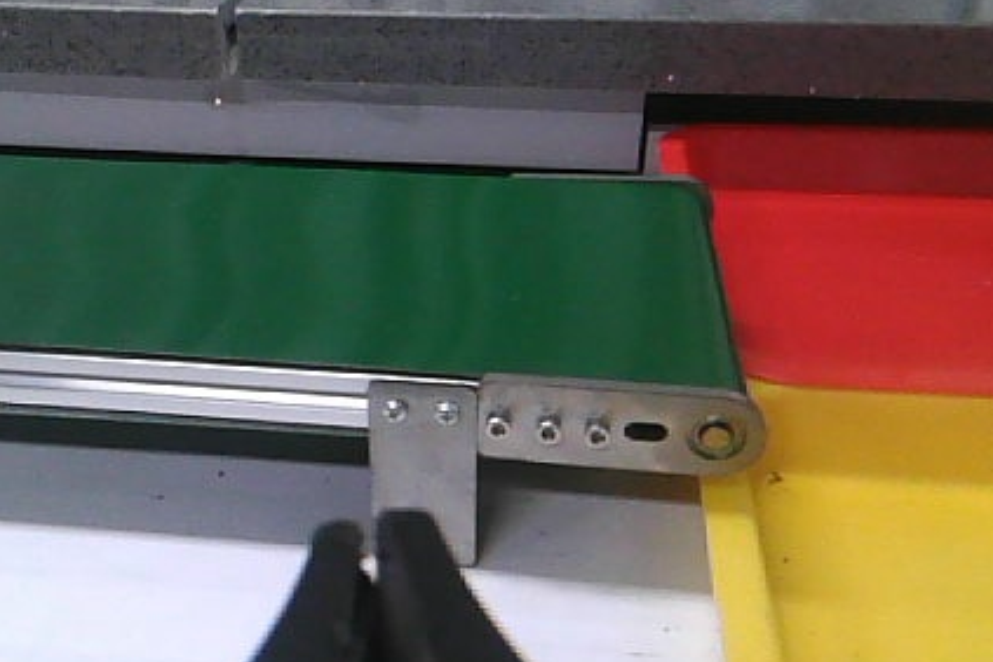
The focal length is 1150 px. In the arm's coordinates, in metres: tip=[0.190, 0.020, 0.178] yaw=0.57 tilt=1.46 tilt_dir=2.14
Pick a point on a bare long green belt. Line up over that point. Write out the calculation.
Bare long green belt: at (529, 318)
Where the gripper would land: below the picture
Error right in the picture ≈ 0.044 m
Error up in the picture ≈ 0.235 m
Picture right, in the arm's axes = (cos(yaw), sin(yaw)) = (cos(0.57), sin(0.57)) = (0.842, 0.540)
Picture up, in the arm's axes = (-sin(yaw), cos(yaw)) = (-0.540, 0.842)
Move = error right × picture right + error up × picture up = 0.044 × (0.842, 0.540) + 0.235 × (-0.540, 0.842) = (-0.090, 0.222) m
Goal = tip + move = (0.190, 0.020) + (-0.090, 0.222) = (0.100, 0.242) m
Length of the move = √((-0.090)² + 0.222²) = 0.240 m
Lined up to begin with (within 0.02 m)? 0.240 ≥ 0.02, so no
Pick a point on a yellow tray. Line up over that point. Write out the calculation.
Yellow tray: at (916, 555)
Where the gripper would land: below the picture
Error right in the picture ≈ 0.159 m
Error up in the picture ≈ 0.198 m
Picture right, in the arm's axes = (cos(yaw), sin(yaw)) = (cos(0.57), sin(0.57)) = (0.842, 0.540)
Picture up, in the arm's axes = (-sin(yaw), cos(yaw)) = (-0.540, 0.842)
Move = error right × picture right + error up × picture up = 0.159 × (0.842, 0.540) + 0.198 × (-0.540, 0.842) = (0.027, 0.253) m
Goal = tip + move = (0.190, 0.020) + (0.027, 0.253) = (0.217, 0.273) m
Length of the move = √(0.027² + 0.253²) = 0.254 m
Lined up to begin with (within 0.02 m)? 0.254 ≥ 0.02, so no
